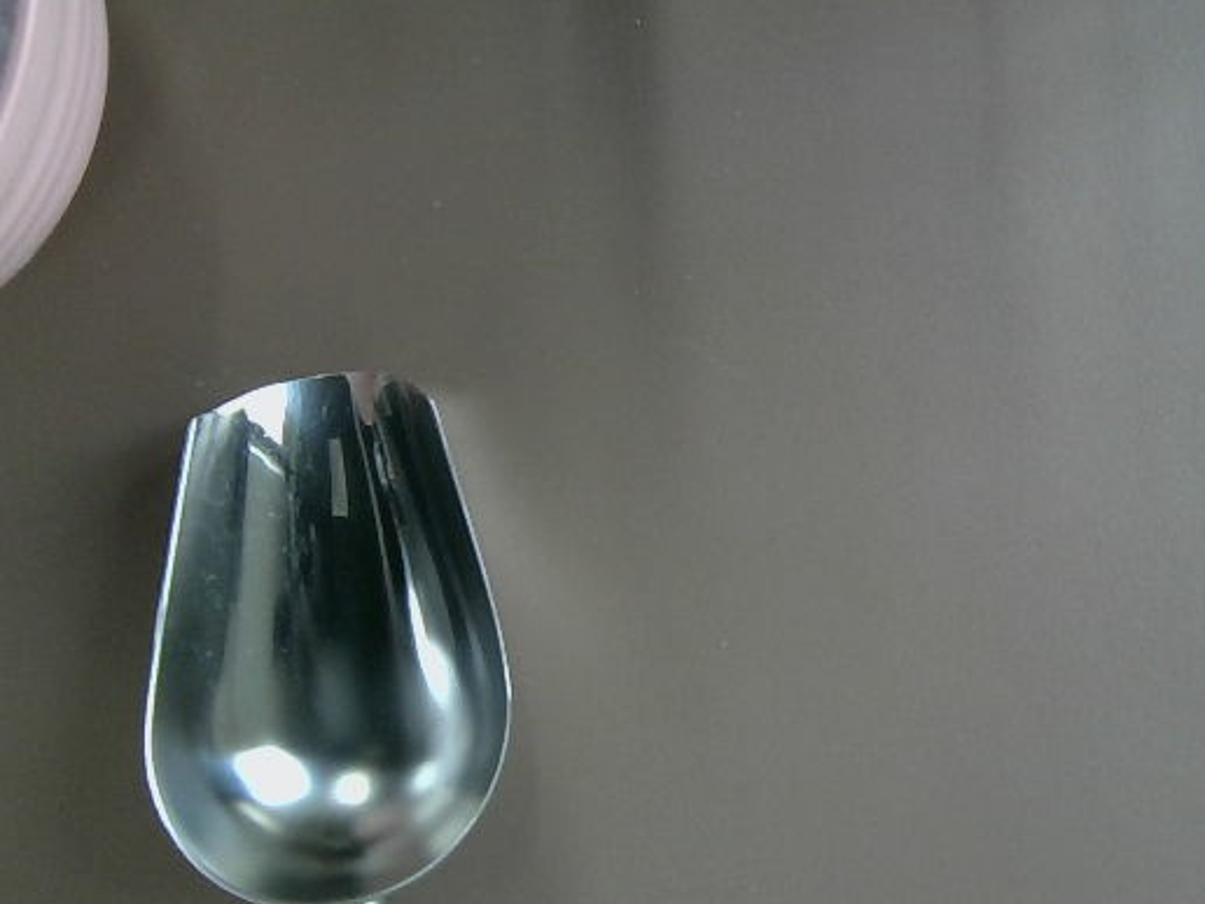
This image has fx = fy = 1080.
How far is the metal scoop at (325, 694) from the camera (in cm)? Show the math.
Actual size ≈ 9.6 cm
Endpoints: (153, 675), (508, 715)
Apparent size = √((508 - 153)² + (715 - 675)²) = 357 px
Distance from the camera = focal length · actual size / apparent size = 1080 · 9.6 / 357 = 29.0 cm
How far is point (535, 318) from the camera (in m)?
0.328
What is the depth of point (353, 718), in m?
0.302
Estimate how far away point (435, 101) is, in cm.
32.6
